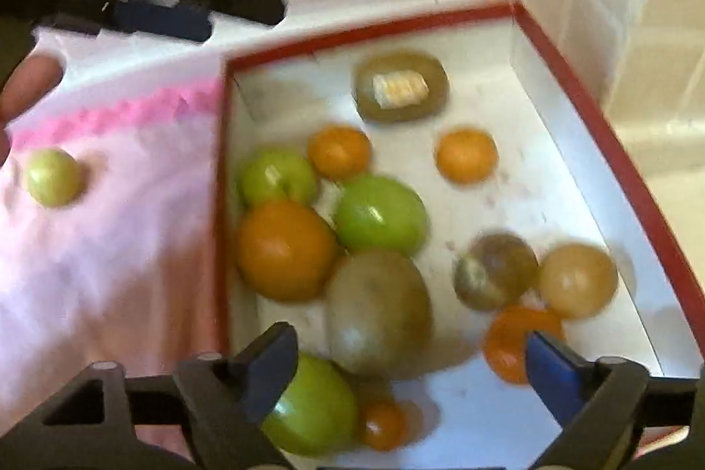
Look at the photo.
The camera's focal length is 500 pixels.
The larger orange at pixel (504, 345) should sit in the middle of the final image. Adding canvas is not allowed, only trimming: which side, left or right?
left
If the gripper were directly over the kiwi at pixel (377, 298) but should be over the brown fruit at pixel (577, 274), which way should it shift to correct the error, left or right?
right
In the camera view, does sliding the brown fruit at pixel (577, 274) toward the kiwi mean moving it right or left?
left
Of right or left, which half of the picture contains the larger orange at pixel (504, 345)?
right
